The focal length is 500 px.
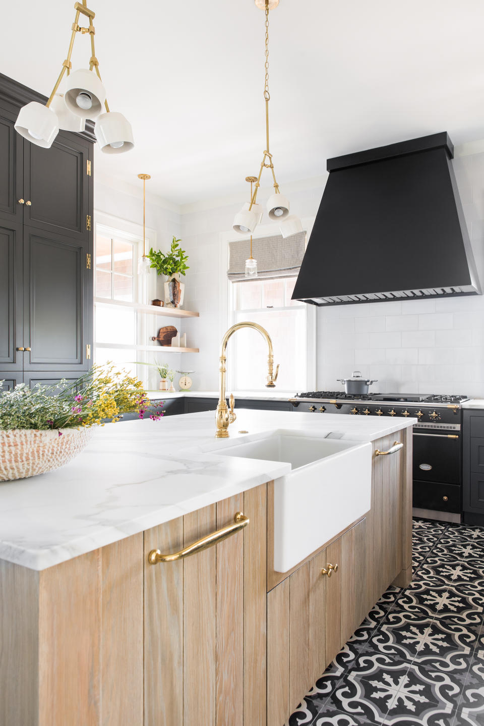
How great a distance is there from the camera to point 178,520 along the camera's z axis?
934mm

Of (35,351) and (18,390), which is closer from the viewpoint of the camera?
(18,390)

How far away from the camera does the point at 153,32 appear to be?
262 cm

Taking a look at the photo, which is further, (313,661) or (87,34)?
(87,34)

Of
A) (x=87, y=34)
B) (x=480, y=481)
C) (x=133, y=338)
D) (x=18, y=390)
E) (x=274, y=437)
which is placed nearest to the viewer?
(x=18, y=390)

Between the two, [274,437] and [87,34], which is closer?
[274,437]

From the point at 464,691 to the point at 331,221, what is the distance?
3.39 meters

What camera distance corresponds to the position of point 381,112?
3.41 m

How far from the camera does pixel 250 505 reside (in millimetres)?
1152

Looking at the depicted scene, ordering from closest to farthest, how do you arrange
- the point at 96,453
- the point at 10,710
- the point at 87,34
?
1. the point at 10,710
2. the point at 96,453
3. the point at 87,34

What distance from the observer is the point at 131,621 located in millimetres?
830

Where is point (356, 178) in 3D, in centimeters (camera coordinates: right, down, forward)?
(94, -152, 409)

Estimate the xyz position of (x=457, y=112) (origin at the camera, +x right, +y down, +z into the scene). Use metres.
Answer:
(1.49, -1.73, 3.42)

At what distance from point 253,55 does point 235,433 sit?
2229 mm

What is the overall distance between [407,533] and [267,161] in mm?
3287

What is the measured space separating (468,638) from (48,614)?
186cm

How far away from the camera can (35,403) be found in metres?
1.01

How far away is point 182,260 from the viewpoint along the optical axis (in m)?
5.15

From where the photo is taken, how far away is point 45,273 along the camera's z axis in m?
3.22

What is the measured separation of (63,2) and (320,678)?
123 inches

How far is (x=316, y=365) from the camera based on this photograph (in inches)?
182

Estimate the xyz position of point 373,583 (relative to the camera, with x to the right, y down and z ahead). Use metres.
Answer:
(0.53, 0.88, 1.98)

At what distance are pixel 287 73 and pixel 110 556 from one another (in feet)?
9.96
